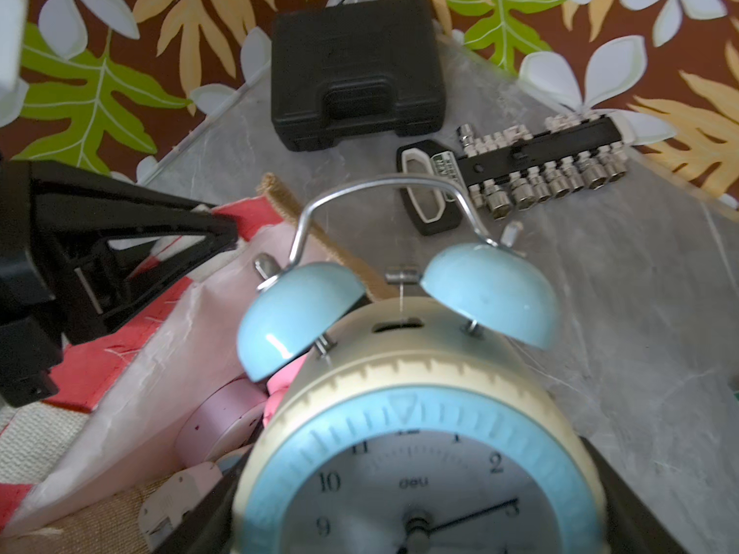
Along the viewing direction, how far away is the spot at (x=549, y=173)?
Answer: Roughly 41.4 cm.
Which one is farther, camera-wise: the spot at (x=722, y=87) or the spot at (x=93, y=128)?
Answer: The spot at (x=93, y=128).
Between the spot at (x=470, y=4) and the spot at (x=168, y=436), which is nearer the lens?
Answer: The spot at (x=168, y=436).
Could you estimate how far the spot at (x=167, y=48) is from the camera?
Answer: Roughly 47.9 cm.
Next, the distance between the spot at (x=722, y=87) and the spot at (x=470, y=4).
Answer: Roughly 33.6 cm.
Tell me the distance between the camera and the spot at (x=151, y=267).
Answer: Roughly 18.9 cm.
